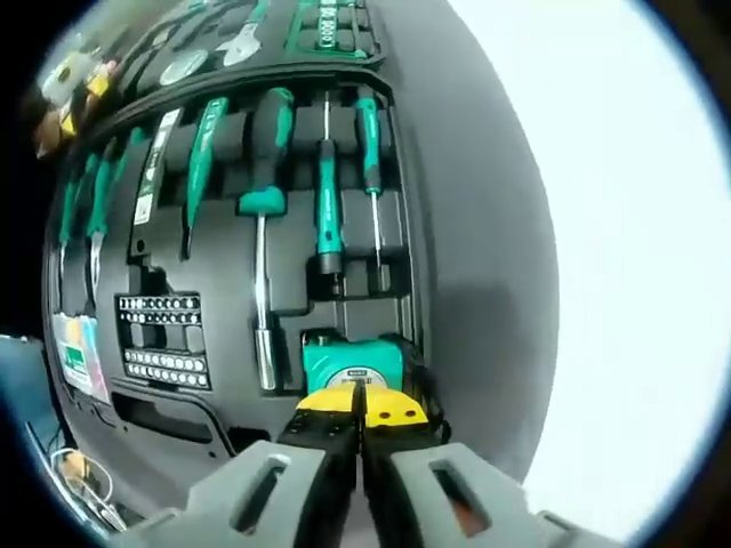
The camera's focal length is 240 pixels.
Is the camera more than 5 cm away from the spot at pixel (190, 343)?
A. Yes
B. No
A
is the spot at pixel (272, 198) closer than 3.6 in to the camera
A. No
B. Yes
A
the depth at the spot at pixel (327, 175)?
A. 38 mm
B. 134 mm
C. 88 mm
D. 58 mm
B
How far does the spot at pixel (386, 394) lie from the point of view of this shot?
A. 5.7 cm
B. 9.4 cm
B
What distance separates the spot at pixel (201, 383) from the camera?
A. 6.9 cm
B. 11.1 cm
B
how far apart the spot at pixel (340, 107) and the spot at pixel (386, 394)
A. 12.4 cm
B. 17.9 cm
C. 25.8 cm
B
